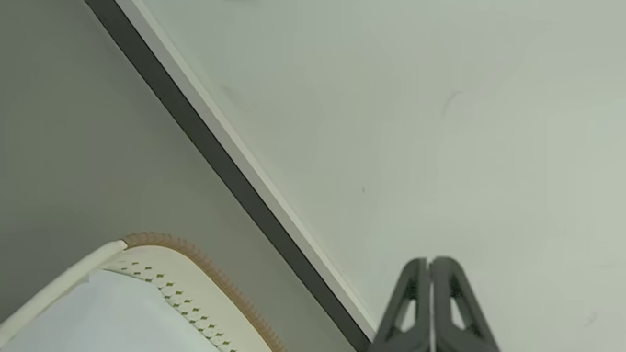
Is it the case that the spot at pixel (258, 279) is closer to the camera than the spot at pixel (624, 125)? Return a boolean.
false
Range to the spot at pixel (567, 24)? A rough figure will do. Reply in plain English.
The range from the camera to the spot at pixel (567, 24) is 47 cm.
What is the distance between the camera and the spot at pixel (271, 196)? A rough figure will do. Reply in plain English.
Relative to the camera, the spot at pixel (271, 196) sits at a depth of 72 cm.
